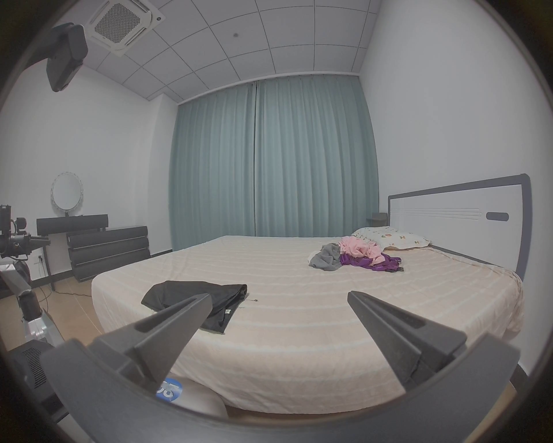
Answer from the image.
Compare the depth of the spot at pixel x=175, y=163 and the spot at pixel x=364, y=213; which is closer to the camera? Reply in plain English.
From the camera's viewpoint, the closer of the spot at pixel x=175, y=163 and the spot at pixel x=364, y=213 is the spot at pixel x=364, y=213.
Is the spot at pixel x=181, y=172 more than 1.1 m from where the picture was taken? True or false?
true
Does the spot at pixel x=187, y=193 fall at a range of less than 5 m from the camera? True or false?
true
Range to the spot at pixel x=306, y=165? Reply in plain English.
As far as I can tell, the spot at pixel x=306, y=165 is 1.9 m from the camera.
